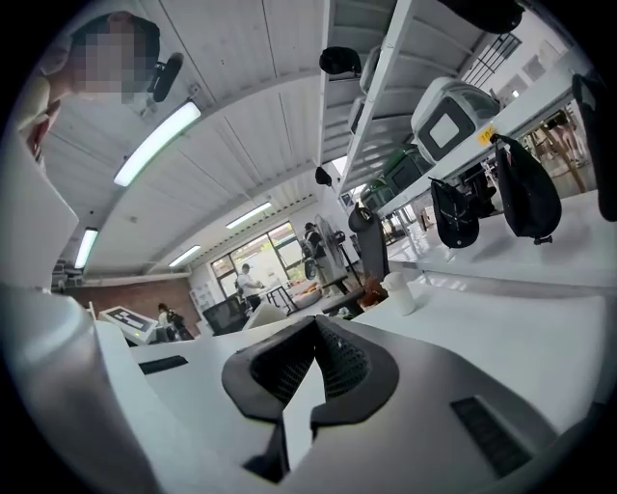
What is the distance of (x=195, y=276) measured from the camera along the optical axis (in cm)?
393.8

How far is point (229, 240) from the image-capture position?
413.7 cm

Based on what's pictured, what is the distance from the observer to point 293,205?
4430mm

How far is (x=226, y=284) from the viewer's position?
12.977 feet

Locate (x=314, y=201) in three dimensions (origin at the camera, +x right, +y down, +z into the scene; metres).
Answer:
(0.019, -1.423, 4.523)

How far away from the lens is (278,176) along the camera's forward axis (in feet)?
9.784

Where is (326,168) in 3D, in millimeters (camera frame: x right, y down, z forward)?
(280, -1786, 3123)

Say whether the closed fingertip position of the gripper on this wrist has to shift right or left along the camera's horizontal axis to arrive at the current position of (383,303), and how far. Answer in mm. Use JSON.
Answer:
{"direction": "right", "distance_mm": 286}

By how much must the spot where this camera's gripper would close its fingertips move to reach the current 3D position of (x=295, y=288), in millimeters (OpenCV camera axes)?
(-516, 1157, 3858)

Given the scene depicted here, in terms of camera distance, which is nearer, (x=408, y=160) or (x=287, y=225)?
(x=408, y=160)

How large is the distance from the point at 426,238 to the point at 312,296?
2.800m

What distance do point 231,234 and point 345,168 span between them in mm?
4230

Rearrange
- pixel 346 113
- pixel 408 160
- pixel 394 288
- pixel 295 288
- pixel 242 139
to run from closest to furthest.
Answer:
pixel 394 288 → pixel 408 160 → pixel 346 113 → pixel 242 139 → pixel 295 288

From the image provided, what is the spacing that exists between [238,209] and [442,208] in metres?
3.603

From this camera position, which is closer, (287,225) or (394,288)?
(394,288)

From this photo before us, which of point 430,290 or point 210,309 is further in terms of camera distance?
point 210,309

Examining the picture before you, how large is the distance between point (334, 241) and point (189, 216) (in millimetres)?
3026

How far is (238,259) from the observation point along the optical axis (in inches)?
160.45

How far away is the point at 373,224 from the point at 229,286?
446.3 cm

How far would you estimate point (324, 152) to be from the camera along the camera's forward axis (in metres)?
1.346

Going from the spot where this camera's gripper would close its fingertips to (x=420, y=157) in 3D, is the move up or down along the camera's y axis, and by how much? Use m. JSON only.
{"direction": "up", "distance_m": 0.496}

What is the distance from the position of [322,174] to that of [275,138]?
4.293 feet

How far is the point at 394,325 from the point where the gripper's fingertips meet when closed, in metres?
0.414

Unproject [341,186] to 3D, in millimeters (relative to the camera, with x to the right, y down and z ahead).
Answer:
(251, -537, 1258)

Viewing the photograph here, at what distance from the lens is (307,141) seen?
7.851ft

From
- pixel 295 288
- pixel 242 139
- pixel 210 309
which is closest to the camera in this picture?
pixel 210 309

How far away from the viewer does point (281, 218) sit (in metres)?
4.341
